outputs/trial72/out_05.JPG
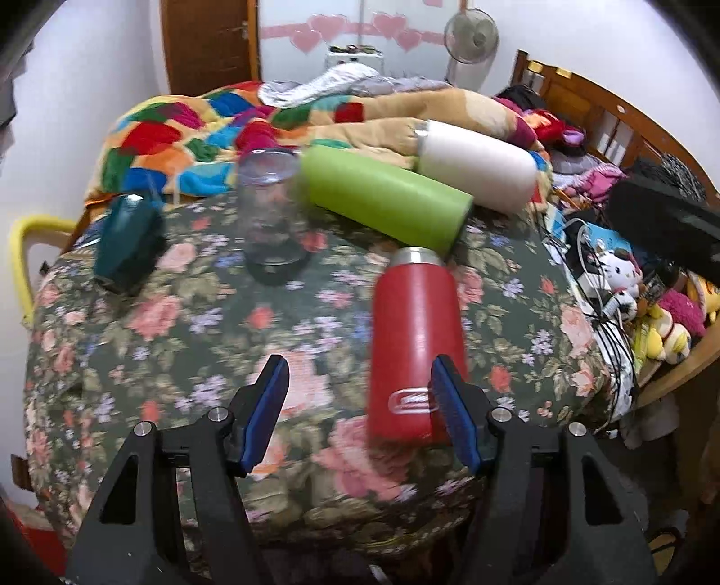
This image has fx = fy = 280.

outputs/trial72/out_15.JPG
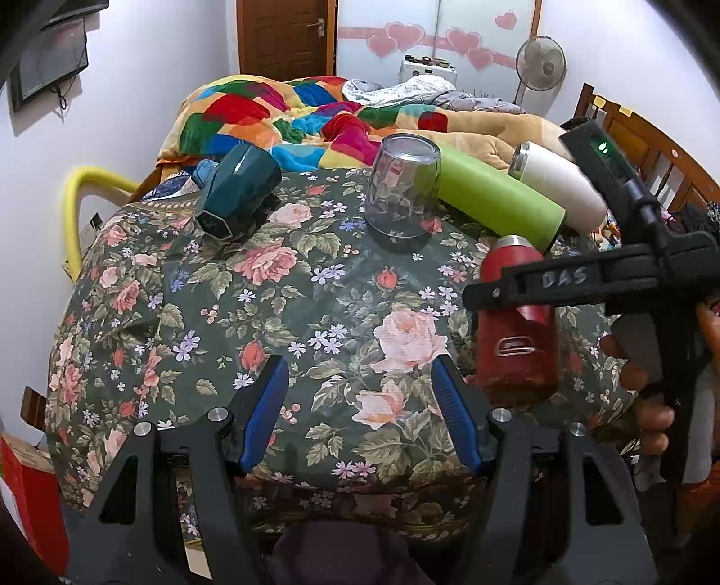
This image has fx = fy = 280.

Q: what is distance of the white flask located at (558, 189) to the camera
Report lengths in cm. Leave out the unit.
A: 25.2
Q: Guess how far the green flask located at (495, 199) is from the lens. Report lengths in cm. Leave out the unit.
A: 23.9
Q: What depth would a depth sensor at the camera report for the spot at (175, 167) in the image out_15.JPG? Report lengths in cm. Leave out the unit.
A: 59.0
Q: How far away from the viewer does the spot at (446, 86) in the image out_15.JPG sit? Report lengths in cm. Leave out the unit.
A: 78.1
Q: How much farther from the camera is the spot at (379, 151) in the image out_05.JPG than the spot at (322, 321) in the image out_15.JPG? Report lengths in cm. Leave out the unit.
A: 34.6
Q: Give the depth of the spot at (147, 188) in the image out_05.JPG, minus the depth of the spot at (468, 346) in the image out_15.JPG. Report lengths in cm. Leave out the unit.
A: 21.8
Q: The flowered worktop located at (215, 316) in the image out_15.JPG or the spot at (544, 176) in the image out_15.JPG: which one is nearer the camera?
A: flowered worktop located at (215, 316) in the image out_15.JPG
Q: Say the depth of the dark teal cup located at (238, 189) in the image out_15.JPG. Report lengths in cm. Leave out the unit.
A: 23.0
